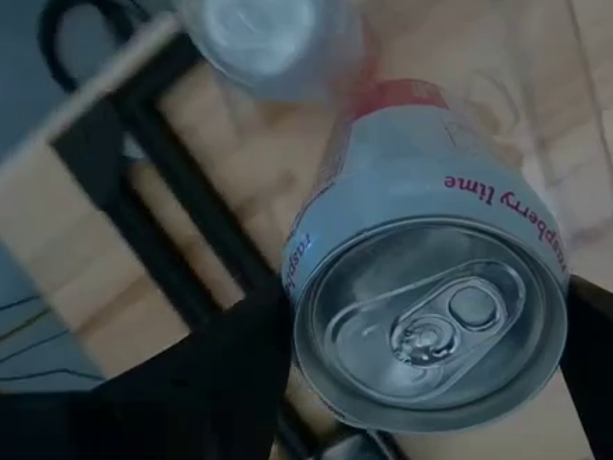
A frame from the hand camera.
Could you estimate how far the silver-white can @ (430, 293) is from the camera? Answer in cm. Looks like 8.4 centimetres.
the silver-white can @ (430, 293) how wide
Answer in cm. That'd be about 5.9 centimetres.
